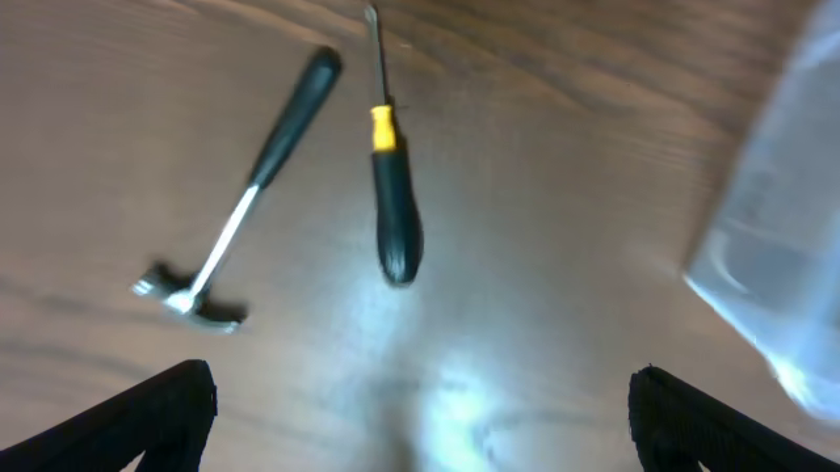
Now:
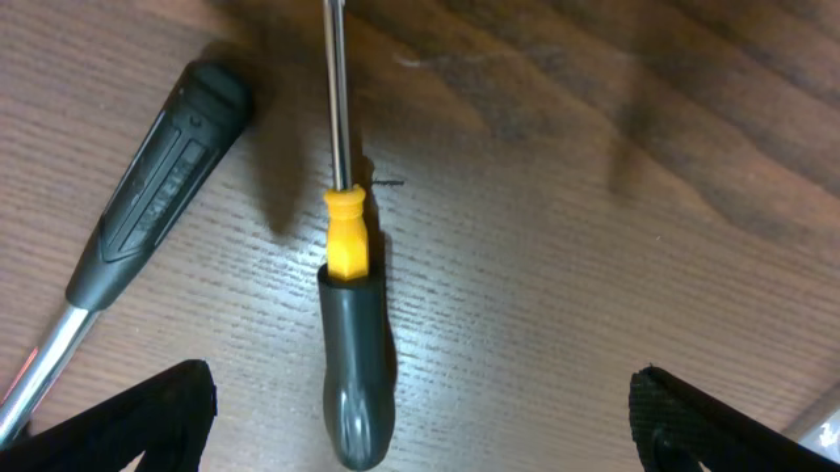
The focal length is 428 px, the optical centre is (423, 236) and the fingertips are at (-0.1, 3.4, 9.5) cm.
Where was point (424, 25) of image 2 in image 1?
[411, 27]
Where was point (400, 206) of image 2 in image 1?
[411, 119]
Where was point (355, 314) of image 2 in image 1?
[389, 168]
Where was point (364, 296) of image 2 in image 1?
[393, 159]
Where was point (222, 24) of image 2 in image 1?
[324, 39]
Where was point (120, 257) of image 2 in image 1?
[277, 152]
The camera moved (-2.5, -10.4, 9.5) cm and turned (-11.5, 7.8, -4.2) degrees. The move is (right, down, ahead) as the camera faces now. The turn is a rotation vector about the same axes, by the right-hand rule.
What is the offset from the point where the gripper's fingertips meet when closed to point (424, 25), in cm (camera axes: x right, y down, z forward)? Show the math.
Same point in image 1: (411, 27)
Lens distortion: small
Without the rotation = (411, 27) rotated by (11.5, -7.8, 4.2) degrees = (368, -99)
Shift in y = -99 - 25 = -124 px
Pixels from centre = -99 - 236 = -335 px
Depth = (focal length · move down - pixels from centre · move ahead) / shift = (428 · (-10.4) - (-335) · 9.5) / (-124) = (-4451.2 - (-3182.5)) / (-124) = -1268.7 / (-124) = 10.2 cm
Right of the camera = (x - centre x) · depth / focal length = (424 - 423) · 10.2 / 428 = 0.0 cm
Down from the camera = (y - centre y) · depth / focal length = (25 - 236) · 10.2 / 428 = -5.0 cm
Offset = (right, down, depth) - fingertips = (0.0, -5.0, 10.2) - (-0.1, 3.4, 9.5) = (0.1, -8.4, 0.7) cm
Between the fingers? no
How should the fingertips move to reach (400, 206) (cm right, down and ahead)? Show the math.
Same point in image 1: (411, 119)
Lens distortion: small
Without the rotation = (411, 119) rotated by (11.5, -7.8, 4.2) degrees = (361, 15)
Shift in y = 15 - 206 = -191 px
Pixels from centre = 15 - 236 = -221 px
Depth = (focal length · move down - pixels from centre · move ahead) / shift = (428 · (-10.4) - (-221) · 9.5) / (-191) = (-4451.2 - (-2099.5)) / (-191) = -2351.7 / (-191) = 12.3 cm
Right of the camera = (x - centre x) · depth / focal length = (400 - 423) · 12.3 / 428 = -0.7 cm
Down from the camera = (y - centre y) · depth / focal length = (206 - 236) · 12.3 / 428 = -0.9 cm
Offset = (right, down, depth) - fingertips = (-0.7, -0.9, 12.3) - (-0.1, 3.4, 9.5) = (-0.6, -4.3, 2.8) cm
Between the fingers? no
